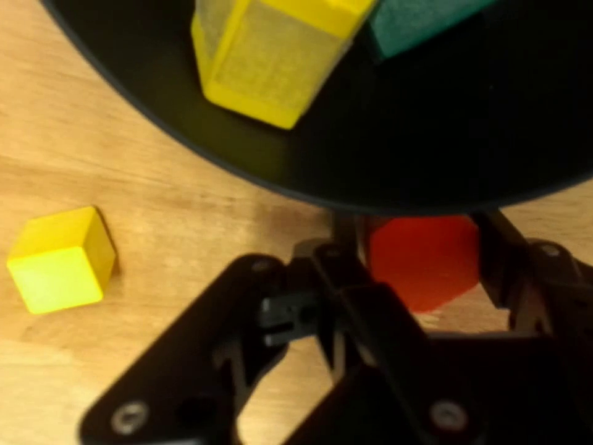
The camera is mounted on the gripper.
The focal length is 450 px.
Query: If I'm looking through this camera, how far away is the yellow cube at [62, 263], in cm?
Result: Roughly 16.1 cm.
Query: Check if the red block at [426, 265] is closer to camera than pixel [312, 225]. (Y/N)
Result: Y.
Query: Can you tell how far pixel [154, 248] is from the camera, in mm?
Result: Roughly 185 mm.
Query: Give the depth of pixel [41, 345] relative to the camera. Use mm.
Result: Roughly 201 mm.
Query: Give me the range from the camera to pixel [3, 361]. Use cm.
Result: Roughly 20.6 cm.
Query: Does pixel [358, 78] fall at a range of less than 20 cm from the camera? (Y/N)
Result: Y.
